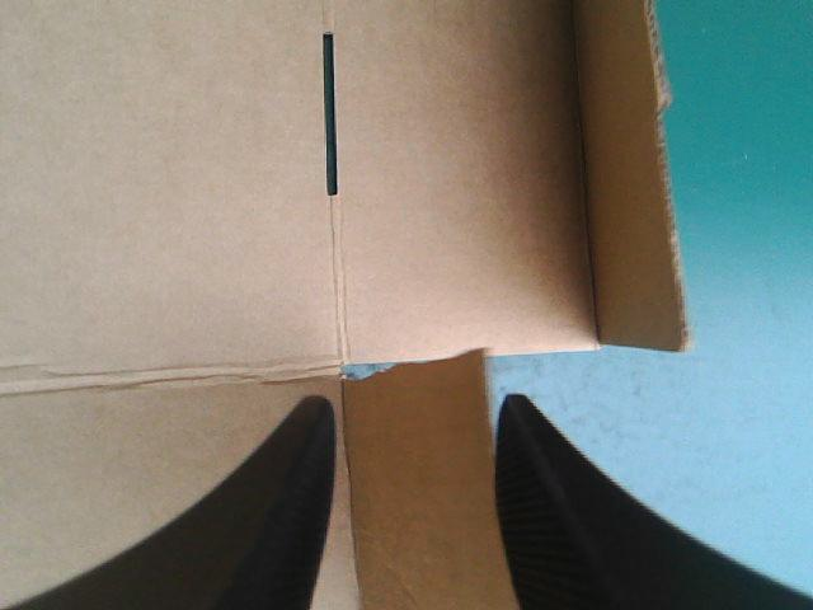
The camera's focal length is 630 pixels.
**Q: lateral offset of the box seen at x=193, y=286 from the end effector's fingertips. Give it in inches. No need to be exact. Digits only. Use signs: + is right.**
-3

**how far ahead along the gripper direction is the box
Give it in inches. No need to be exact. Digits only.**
3

